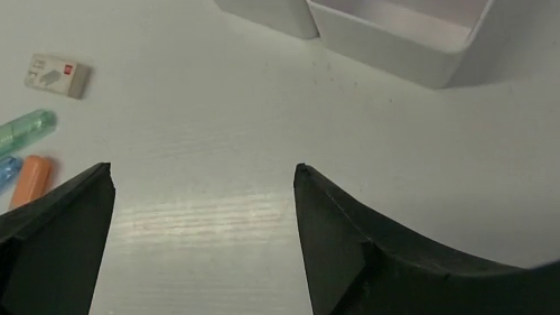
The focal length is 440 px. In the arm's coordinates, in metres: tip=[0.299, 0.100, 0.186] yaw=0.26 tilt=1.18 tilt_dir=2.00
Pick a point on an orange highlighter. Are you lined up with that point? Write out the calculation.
Orange highlighter: at (34, 178)
Spot straight below the gripper: (304, 211)
Offset right in the picture ≈ -0.218 m
Offset up in the picture ≈ 0.028 m
Picture right, in the arm's axes = (cos(yaw), sin(yaw)) = (cos(0.26), sin(0.26)) = (0.966, 0.257)
Picture up, in the arm's axes = (-sin(yaw), cos(yaw)) = (-0.257, 0.966)
Move = offset right * picture right + offset up * picture up = -0.218 * (0.966, 0.257) + 0.028 * (-0.257, 0.966) = (-0.218, -0.029) m
Goal = tip + move = (0.299, 0.100) + (-0.218, -0.029) = (0.081, 0.071) m
Length of the move = sqrt((-0.218)^2 + (-0.029)^2) = 0.220 m
Lined up (within 0.02 m)? 0.220 >= 0.02, so no
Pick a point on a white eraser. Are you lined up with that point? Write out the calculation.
White eraser: at (50, 74)
Spot straight below the gripper: (304, 211)
Offset right in the picture ≈ -0.211 m
Offset up in the picture ≈ 0.118 m
Picture right, in the arm's axes = (cos(yaw), sin(yaw)) = (cos(0.26), sin(0.26)) = (0.966, 0.257)
Picture up, in the arm's axes = (-sin(yaw), cos(yaw)) = (-0.257, 0.966)
Move = offset right * picture right + offset up * picture up = -0.211 * (0.966, 0.257) + 0.118 * (-0.257, 0.966) = (-0.234, 0.060) m
Goal = tip + move = (0.299, 0.100) + (-0.234, 0.060) = (0.065, 0.160) m
Length of the move = sqrt((-0.234)^2 + 0.060^2) = 0.242 m
Lined up (within 0.02 m)? 0.242 >= 0.02, so no
